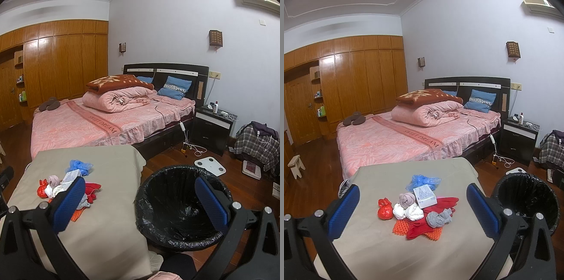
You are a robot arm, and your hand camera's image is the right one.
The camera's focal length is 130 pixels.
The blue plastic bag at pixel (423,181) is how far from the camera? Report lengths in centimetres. 49.2 cm or so.
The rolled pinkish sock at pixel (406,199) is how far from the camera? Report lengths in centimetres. 33.9 cm or so.
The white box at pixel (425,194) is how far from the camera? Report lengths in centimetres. 39.0 cm or so.
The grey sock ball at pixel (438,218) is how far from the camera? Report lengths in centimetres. 31.6 cm or so.
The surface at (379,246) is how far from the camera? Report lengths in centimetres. 26.8 cm or so.
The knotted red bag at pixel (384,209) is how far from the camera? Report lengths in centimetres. 36.0 cm or so.
